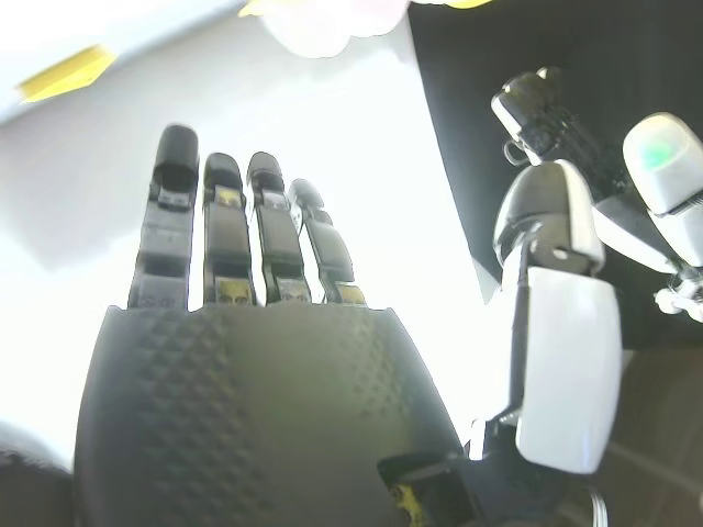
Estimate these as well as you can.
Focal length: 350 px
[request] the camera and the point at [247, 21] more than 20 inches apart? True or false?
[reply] False.
